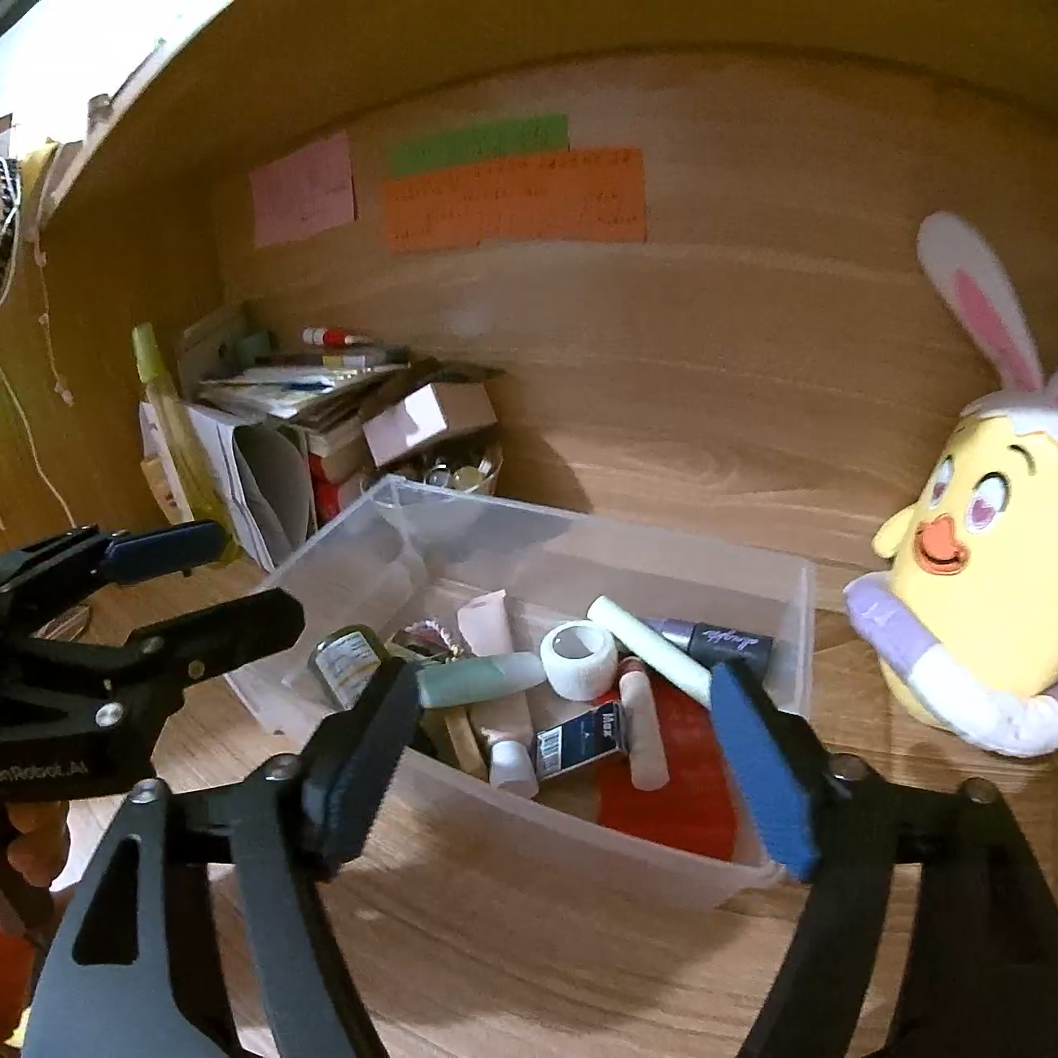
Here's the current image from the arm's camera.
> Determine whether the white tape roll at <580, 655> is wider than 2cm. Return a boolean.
true
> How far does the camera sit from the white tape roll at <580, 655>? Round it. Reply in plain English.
In camera coordinates, the white tape roll at <580, 655> has a depth of 26cm.
